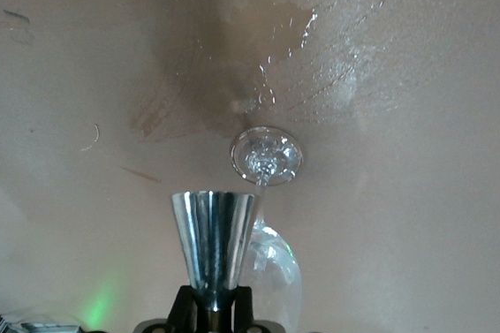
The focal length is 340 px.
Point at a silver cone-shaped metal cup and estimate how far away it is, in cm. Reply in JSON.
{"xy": [214, 219], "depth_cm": 13.4}
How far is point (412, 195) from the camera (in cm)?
33.1
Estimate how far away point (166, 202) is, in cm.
39.8
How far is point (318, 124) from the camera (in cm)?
29.5
